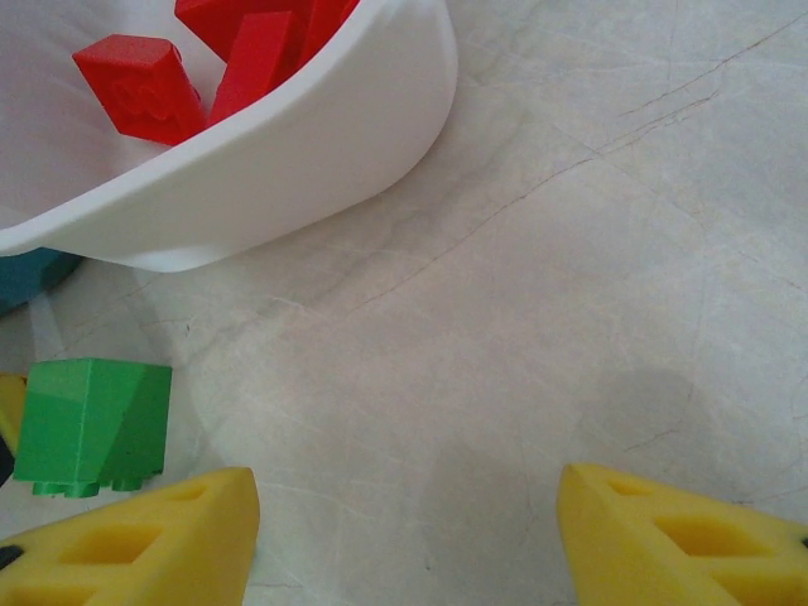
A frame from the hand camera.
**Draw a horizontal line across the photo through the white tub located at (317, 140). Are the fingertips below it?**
yes

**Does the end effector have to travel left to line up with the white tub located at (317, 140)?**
yes

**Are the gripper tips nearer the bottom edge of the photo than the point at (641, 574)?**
no

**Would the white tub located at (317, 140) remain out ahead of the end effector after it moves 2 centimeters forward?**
yes

